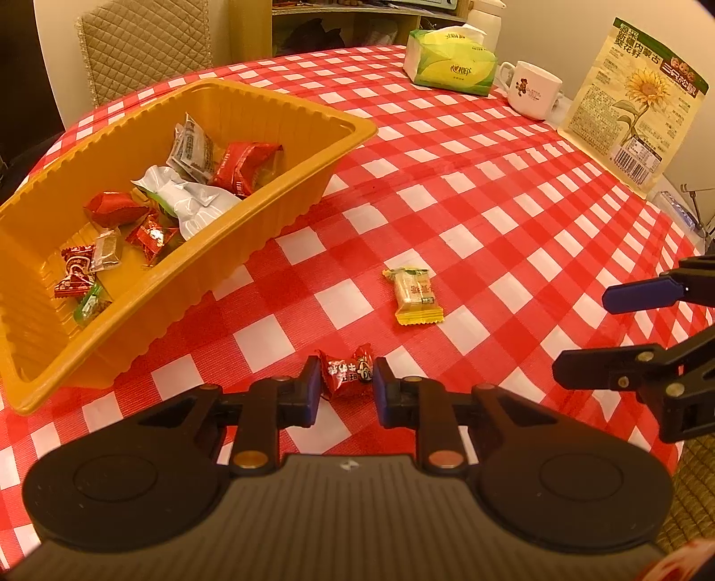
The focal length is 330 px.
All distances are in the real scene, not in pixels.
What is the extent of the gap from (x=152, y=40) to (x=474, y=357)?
1.172m

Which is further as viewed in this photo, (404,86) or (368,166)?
(404,86)

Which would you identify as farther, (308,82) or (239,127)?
(308,82)

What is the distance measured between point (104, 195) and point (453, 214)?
287mm

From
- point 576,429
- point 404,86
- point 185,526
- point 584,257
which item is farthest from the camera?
point 404,86

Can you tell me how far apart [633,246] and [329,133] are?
35.7 cm

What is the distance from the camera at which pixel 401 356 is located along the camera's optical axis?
191 mm

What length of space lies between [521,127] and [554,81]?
112 mm

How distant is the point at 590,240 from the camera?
10.96 inches

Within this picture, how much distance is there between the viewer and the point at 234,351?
0.181 m

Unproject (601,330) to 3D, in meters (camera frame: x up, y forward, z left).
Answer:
(-0.038, 0.211, -0.202)

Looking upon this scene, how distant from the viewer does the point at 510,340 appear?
203 mm

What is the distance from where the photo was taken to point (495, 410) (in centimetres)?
7.8

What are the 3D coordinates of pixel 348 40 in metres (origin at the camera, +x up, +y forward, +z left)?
(1.066, 1.190, 0.008)

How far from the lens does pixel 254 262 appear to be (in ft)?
0.716

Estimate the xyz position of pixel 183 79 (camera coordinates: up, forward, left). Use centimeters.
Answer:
(34.0, 43.1, 27.7)

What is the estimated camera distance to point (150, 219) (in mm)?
208

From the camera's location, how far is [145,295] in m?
0.121

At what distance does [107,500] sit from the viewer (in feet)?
0.126

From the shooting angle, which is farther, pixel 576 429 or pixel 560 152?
pixel 560 152

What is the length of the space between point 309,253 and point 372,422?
0.389 feet

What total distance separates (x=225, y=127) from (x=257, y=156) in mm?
82

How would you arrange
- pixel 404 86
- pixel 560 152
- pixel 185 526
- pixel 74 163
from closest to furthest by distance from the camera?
pixel 185 526 → pixel 74 163 → pixel 560 152 → pixel 404 86
